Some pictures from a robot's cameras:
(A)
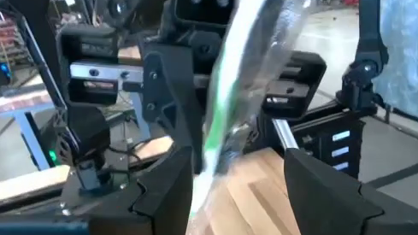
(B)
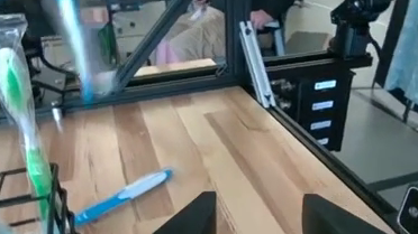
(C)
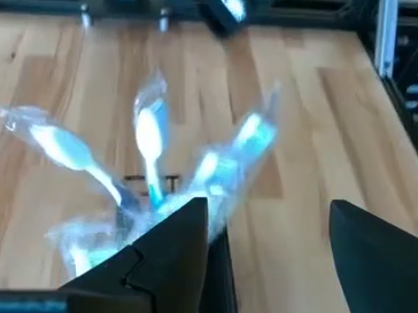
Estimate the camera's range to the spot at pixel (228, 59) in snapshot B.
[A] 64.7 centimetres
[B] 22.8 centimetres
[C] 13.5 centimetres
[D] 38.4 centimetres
A
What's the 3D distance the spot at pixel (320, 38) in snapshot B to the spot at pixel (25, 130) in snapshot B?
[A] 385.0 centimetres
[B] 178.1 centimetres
A
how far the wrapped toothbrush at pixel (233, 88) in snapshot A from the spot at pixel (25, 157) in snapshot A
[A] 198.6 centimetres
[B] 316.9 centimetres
B
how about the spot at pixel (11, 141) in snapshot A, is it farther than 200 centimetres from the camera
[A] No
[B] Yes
B
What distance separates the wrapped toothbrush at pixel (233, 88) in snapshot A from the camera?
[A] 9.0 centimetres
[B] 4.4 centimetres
A
